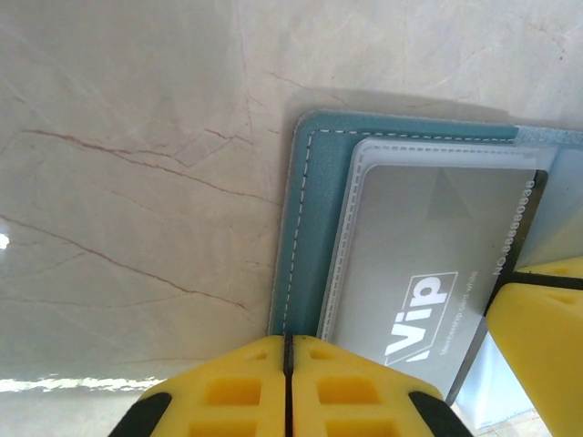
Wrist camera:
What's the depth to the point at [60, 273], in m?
0.067 meters

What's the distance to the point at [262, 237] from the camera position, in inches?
3.1 inches

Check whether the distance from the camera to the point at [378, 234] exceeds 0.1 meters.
nope

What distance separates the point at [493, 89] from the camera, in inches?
3.3 inches

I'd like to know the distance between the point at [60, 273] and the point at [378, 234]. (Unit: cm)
6.5 centimeters

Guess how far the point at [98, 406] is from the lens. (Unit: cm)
8.3 centimeters

